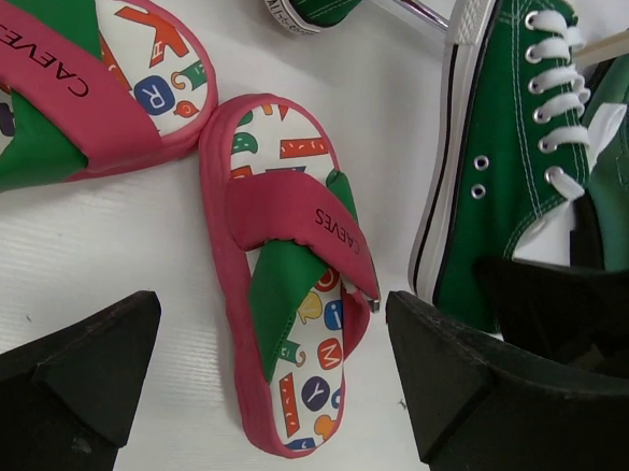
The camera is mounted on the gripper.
Q: In an upside-down mirrored copy of this picture, flipped only top to bottom, which half holds the green canvas sneaker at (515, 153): left or right?
A: Right.
Q: Would you need to add to the green canvas sneaker's x-coordinate to reach the centre's x?
A: No.
